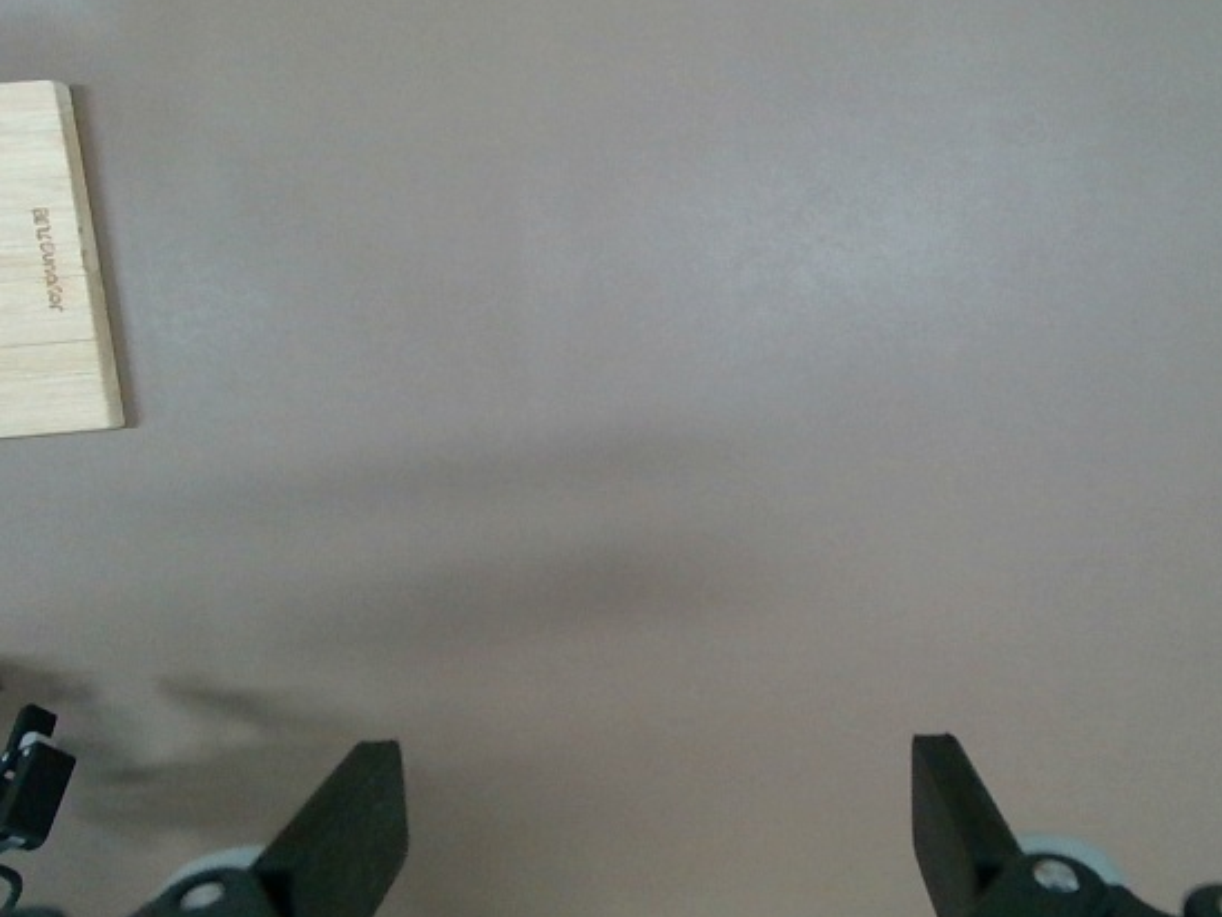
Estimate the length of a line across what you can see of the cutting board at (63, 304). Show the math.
Real size ≈ 23.7 cm
Edge pixels: (63, 83), (63, 431)
Size in pixels = 431 − 83 = 348 px
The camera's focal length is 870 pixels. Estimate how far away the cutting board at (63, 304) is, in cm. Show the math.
Depth = focal length × real size / size in pixels = 870 × 23.7 / 348 = 59.2 cm
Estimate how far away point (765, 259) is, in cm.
60.7
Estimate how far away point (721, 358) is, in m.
0.616
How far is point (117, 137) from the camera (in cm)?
59.2
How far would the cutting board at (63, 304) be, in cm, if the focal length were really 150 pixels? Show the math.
Depth = focal length × real size / size in pixels = 150 × 23.7 / 348 = 10.2 cm
